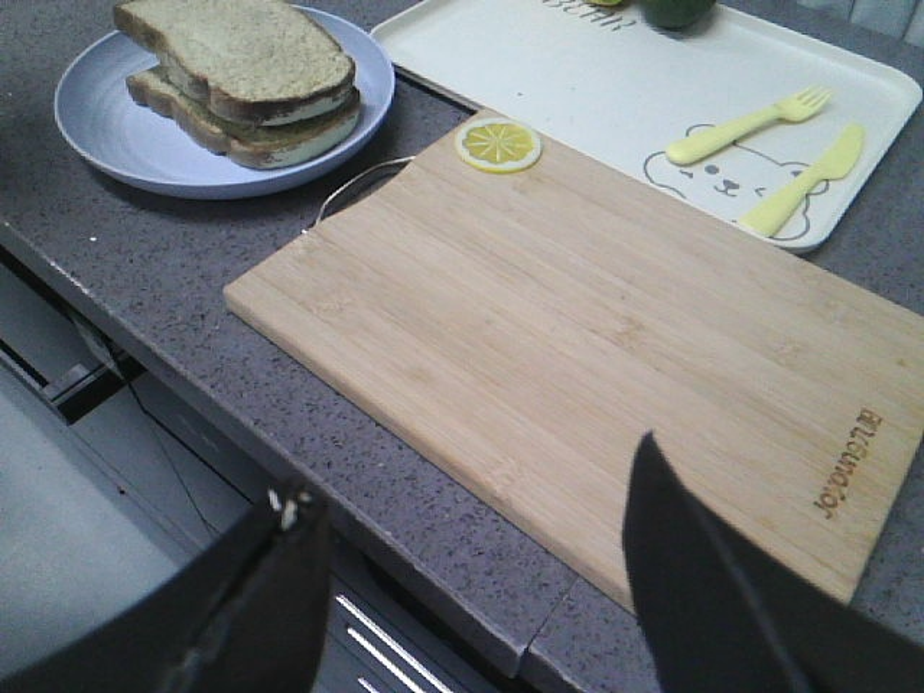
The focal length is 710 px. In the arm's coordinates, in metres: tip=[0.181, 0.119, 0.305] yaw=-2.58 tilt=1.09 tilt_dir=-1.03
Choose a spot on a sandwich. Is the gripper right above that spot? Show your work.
Sandwich: at (238, 74)
Where the gripper would land: below the image
Offset right in the image: about -0.135 m
Offset up in the image: about 0.364 m
Image right, in the arm's axes = (cos(yaw), sin(yaw)) = (cos(-2.58), sin(-2.58)) = (-0.846, -0.533)
Image up, in the arm's axes = (-sin(yaw), cos(yaw)) = (0.533, -0.846)
Move = offset right * image right + offset up * image up = -0.135 * (-0.846, -0.533) + 0.364 * (0.533, -0.846) = (0.308, -0.236) m
New position = tip + move = (0.181, 0.119) + (0.308, -0.236) = (0.489, -0.117) m
Distance to move = sqrt(0.308^2 + (-0.236)^2) = 0.388 m
Lined up (within 0.02 m)? 0.388 >= 0.02, so no
